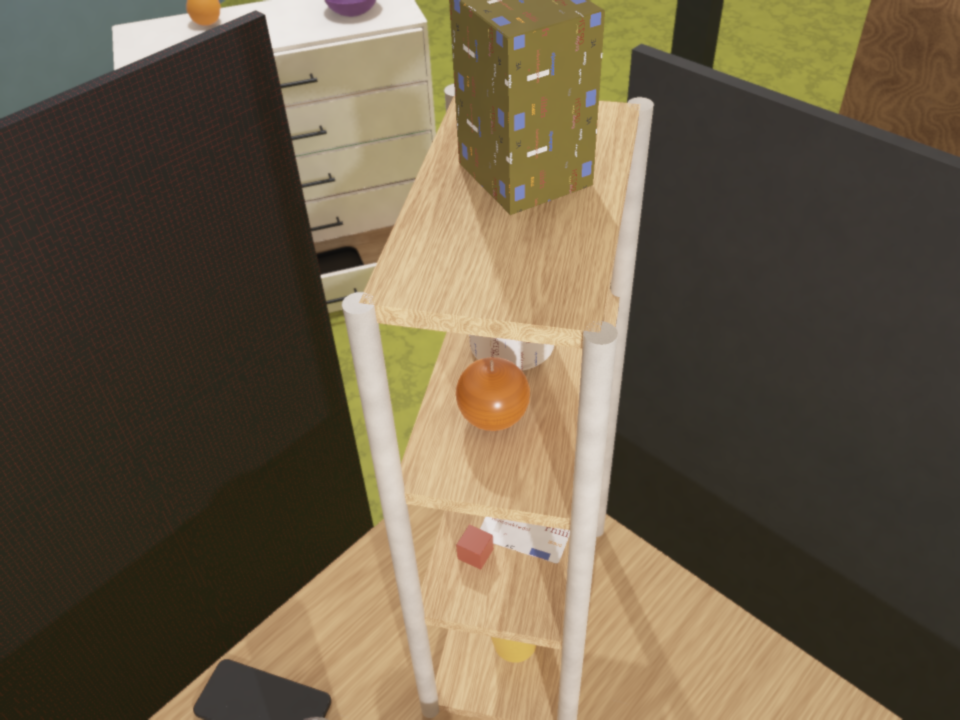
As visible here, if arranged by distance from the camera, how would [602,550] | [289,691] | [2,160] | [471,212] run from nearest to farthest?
1. [471,212]
2. [2,160]
3. [289,691]
4. [602,550]

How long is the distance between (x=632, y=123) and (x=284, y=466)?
1041 millimetres

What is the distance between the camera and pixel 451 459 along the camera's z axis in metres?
0.710

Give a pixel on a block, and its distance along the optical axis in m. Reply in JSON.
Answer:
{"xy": [475, 546], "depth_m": 0.850}

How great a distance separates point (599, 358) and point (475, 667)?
1.935 feet

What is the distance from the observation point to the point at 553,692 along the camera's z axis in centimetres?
97.5

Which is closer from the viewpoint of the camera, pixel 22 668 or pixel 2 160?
pixel 2 160

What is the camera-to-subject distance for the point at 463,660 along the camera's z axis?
1004 mm

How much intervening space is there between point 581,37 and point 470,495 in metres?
0.341

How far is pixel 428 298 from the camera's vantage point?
1.811ft

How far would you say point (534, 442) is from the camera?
720mm

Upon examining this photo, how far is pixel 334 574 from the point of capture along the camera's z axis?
3.624ft

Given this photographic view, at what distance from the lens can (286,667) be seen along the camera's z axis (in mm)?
1021

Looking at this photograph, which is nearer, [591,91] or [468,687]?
[591,91]

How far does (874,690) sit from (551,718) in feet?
2.535

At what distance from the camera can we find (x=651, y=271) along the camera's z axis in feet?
4.185

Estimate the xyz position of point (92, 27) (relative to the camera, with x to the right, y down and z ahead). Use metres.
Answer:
(-1.489, -1.277, 3.411)

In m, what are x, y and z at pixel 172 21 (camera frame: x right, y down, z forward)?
(-0.766, -0.843, 2.210)

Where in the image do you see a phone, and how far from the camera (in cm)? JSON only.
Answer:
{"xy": [257, 696], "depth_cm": 99.0}
